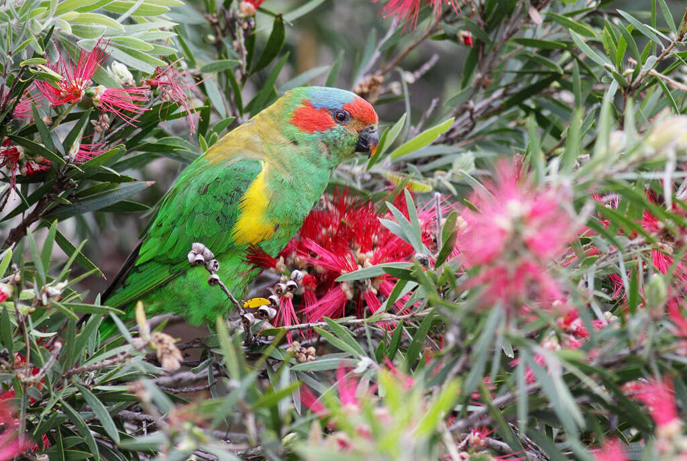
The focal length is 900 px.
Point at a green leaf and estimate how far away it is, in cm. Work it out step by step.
Position in the image: (98, 201)
Edge pixels: (45, 218), (152, 182)
Apparent size = √((152 - 45)² + (218 - 182)²) = 113 px
Actual size ≈ 6.7 cm
Depth = focal length · actual size / apparent size = 900 · 6.7 / 113 = 53.4 cm
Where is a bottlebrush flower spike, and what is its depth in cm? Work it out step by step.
Position in the image: (341, 255)
Edge pixels: (285, 279), (435, 219)
Apparent size = √((435 - 285)² + (279 - 219)²) = 162 px
Actual size ≈ 9.5 cm
Depth = focal length · actual size / apparent size = 900 · 9.5 / 162 = 52.8 cm
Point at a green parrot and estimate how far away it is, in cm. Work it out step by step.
Position in the image: (242, 202)
Edge pixels: (127, 311), (353, 94)
Apparent size = √((353 - 127)² + (311 - 94)²) = 313 px
Actual size ≈ 20.5 cm
Depth = focal length · actual size / apparent size = 900 · 20.5 / 313 = 58.9 cm
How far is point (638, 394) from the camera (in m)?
0.39
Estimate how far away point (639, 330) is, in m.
0.36
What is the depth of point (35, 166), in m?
0.50
